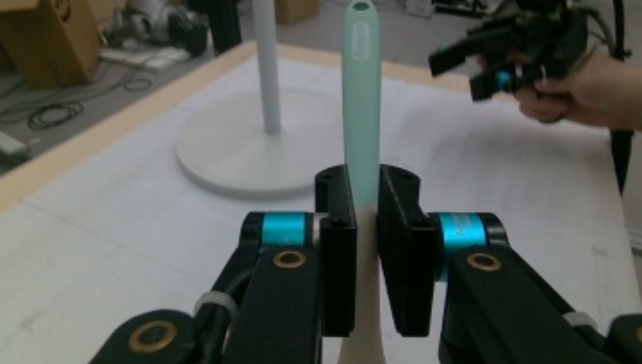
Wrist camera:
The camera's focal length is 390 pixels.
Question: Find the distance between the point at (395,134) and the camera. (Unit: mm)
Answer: 441 mm

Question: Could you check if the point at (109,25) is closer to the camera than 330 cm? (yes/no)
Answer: yes

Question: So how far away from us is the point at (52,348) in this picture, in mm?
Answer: 248 mm

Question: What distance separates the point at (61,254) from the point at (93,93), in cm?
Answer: 195.3 cm

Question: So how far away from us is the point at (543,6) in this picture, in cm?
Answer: 33.5 cm

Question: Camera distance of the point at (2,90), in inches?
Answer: 78.2 in

